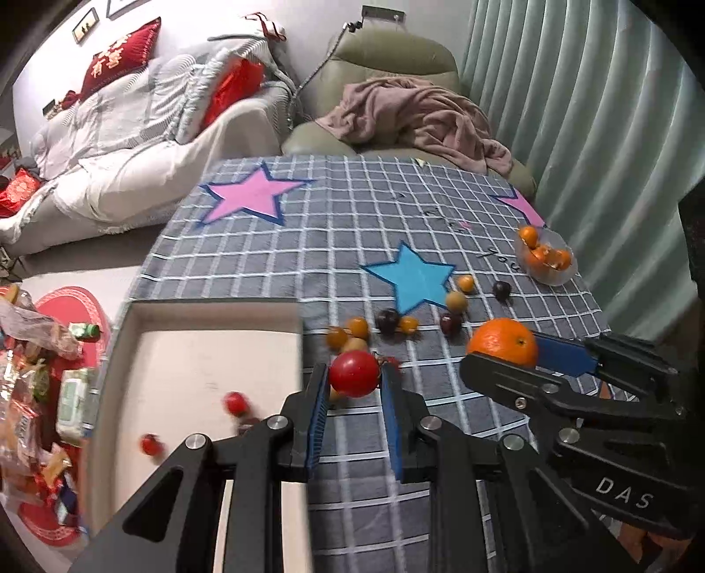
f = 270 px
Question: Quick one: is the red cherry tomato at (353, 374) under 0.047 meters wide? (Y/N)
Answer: Y.

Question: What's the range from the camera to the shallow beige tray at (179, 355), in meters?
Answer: 0.238 meters.

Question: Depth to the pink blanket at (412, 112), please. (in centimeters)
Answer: 79.5 centimeters.

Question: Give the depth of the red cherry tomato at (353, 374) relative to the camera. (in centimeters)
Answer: 11.2 centimeters.

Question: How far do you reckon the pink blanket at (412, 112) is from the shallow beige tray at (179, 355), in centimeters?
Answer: 100.4 centimeters.

